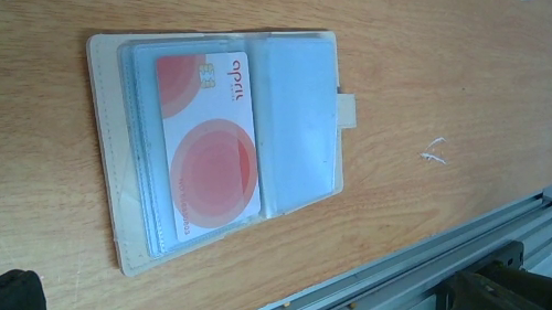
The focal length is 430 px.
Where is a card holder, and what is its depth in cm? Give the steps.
Pixel: (297, 102)
Opposite edges: (214, 34), (242, 228)
Size in pixels = sqrt((242 - 214)^2 + (228 - 34)^2) = 196 px
Physical size: about 10.0 cm
Distance from the camera = focal length * physical size / size in pixels = 430 * 10.0 / 196 = 21.9 cm
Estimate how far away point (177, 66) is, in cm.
19.3
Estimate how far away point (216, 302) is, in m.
0.230
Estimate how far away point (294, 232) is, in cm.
26.4
